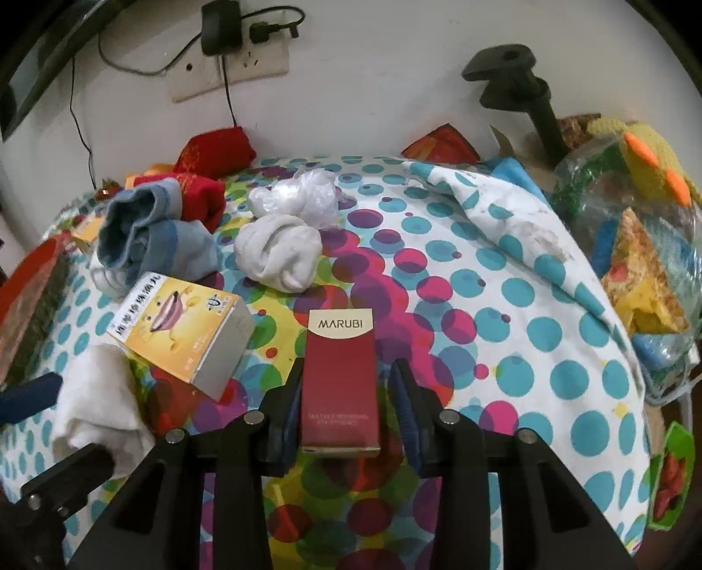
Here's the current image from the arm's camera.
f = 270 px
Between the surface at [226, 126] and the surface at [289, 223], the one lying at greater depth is the surface at [226, 126].
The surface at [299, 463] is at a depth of 10.3 centimetres.
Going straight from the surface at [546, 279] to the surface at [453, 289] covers 7.7 centimetres.
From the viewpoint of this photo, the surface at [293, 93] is 24.6 centimetres away.
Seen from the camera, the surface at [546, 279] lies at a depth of 15.8 centimetres.
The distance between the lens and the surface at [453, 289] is 16.3 centimetres.
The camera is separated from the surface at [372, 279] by 17.1 centimetres.
